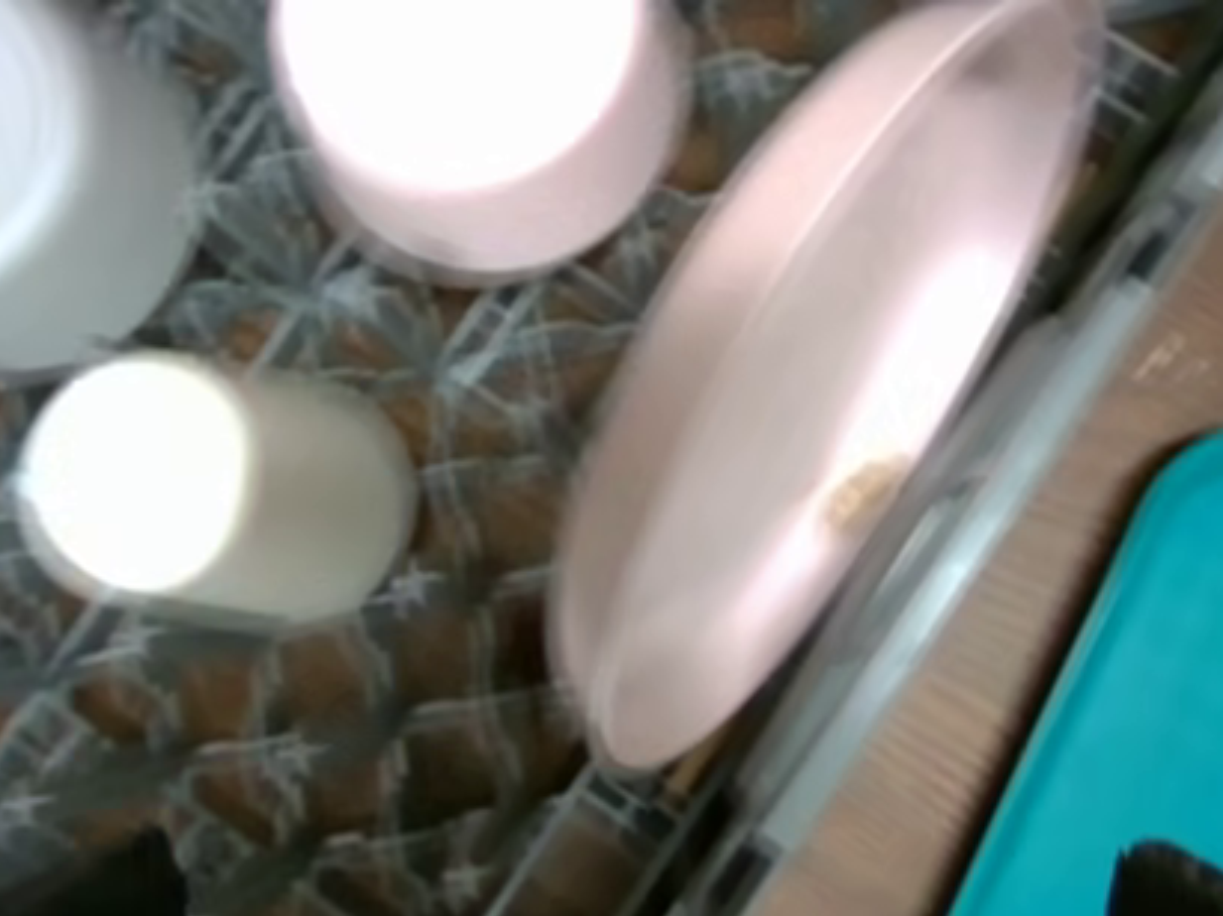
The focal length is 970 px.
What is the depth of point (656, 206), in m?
0.32
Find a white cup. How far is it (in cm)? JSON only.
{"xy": [212, 486], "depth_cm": 22.0}
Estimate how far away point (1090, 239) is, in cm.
29.3
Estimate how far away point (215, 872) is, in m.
0.32
